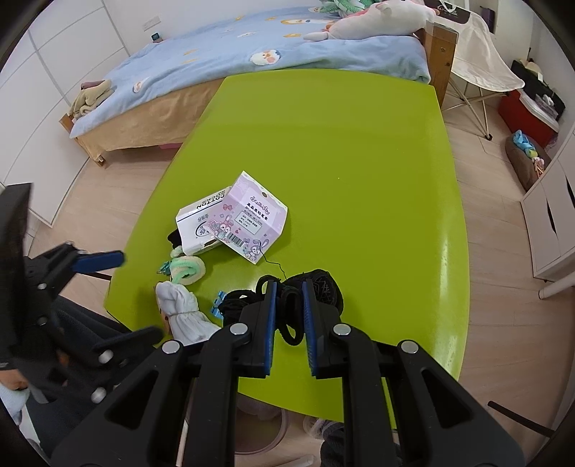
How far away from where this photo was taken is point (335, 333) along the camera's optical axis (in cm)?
7.2

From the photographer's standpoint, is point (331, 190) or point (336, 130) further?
point (336, 130)

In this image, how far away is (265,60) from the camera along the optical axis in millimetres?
428

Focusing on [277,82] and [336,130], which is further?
[277,82]

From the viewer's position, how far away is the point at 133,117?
0.665 m

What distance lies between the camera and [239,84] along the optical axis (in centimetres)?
41.9

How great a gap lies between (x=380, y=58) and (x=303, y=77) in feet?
0.627

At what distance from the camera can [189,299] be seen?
0.179m

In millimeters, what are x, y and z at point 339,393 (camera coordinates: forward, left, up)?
(151, -45, -140)

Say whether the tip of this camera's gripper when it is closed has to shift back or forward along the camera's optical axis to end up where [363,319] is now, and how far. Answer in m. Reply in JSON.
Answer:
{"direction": "forward", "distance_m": 0.050}

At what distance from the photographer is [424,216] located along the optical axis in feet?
0.702

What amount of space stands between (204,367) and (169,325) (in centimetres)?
17.7

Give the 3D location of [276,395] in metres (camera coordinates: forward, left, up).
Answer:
(0.159, 0.010, -0.146)

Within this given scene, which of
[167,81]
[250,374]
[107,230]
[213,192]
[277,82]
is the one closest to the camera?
[250,374]

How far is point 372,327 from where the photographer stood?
0.573ft

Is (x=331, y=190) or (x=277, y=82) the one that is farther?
(x=277, y=82)

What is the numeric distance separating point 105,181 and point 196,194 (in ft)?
4.394

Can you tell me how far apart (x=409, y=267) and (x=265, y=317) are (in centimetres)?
16.8

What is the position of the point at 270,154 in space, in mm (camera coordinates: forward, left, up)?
(287, 23, 106)

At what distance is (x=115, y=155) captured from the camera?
46.22 inches

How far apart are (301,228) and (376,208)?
0.086 metres

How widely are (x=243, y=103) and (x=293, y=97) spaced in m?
0.098

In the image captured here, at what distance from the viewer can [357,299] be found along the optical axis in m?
0.189

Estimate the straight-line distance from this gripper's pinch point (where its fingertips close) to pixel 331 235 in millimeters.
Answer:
108

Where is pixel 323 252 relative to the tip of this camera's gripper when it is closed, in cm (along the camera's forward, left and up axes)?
(8.6, -3.4, 1.7)

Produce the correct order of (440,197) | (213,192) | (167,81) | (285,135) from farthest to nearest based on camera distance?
(167,81), (285,135), (213,192), (440,197)

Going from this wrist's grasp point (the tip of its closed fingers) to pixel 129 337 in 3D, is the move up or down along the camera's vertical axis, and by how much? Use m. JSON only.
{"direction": "down", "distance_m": 0.030}
